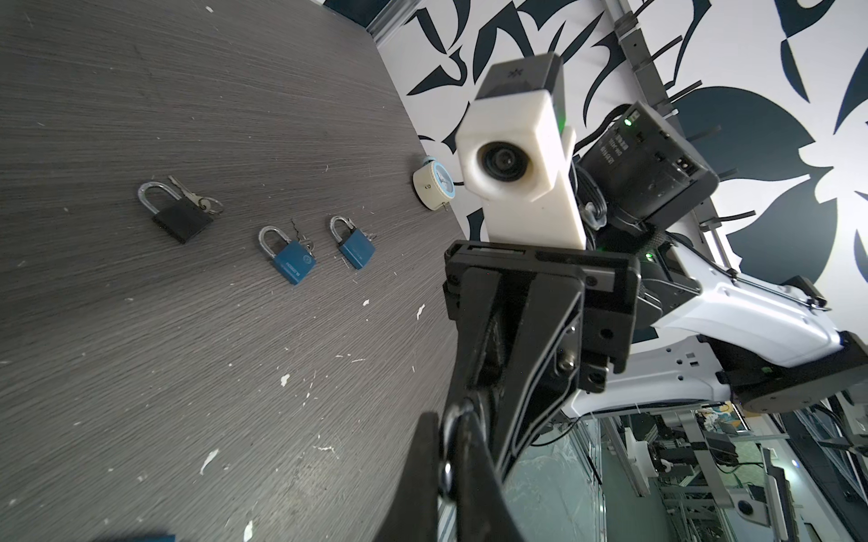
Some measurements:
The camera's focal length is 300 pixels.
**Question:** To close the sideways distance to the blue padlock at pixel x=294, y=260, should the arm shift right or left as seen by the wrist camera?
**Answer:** left

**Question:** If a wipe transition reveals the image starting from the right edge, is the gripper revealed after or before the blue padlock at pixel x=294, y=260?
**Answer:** before

